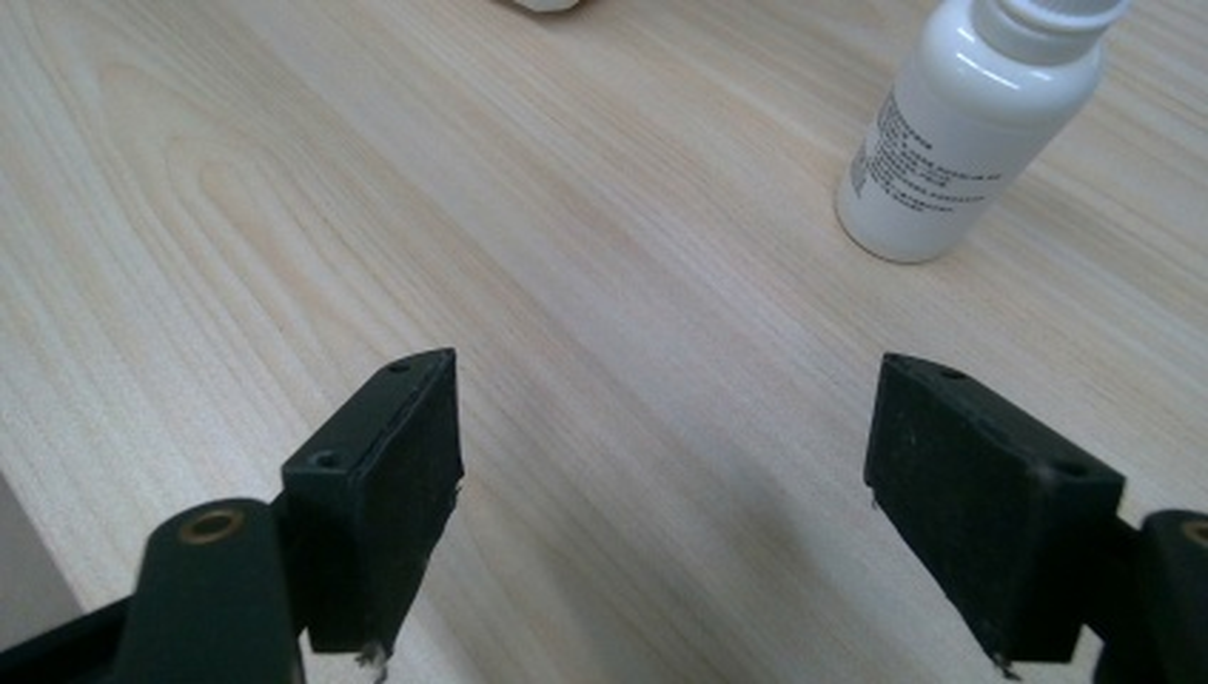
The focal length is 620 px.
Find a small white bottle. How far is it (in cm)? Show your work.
Position in the image: (995, 81)
Edge pixels: (900, 71), (1042, 150)
Apparent size = √((1042 − 900)² + (150 − 71)²) = 162 px
Physical size ≈ 2.9 cm
Distance = focal length × physical size / apparent size = 620 × 2.9 / 162 = 11.1 cm
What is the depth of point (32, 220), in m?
0.153
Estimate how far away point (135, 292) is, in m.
0.144
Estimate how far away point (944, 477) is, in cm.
7.8
